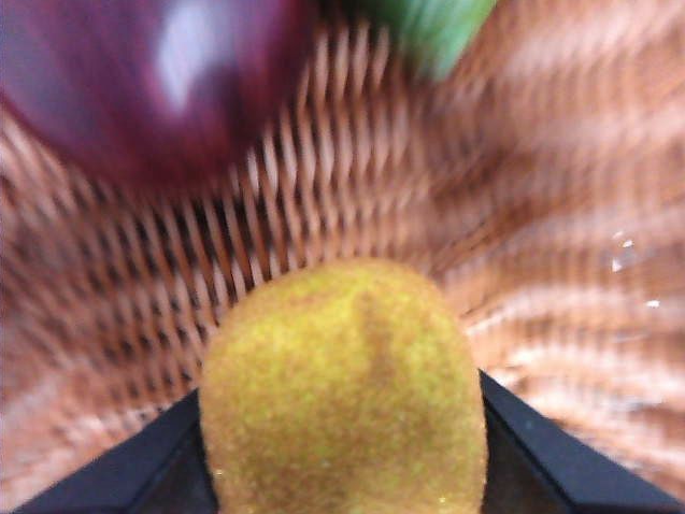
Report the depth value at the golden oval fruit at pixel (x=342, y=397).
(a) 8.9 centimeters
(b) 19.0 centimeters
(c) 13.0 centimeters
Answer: a
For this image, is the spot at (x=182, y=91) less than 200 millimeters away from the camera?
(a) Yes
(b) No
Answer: a
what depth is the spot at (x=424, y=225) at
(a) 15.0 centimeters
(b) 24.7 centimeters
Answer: a
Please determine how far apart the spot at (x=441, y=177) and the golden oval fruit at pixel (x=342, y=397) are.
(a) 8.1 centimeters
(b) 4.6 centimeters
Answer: a
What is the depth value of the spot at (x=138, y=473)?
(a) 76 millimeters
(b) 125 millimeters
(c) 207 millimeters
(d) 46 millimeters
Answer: a
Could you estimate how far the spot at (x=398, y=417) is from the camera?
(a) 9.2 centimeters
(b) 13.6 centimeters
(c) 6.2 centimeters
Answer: a
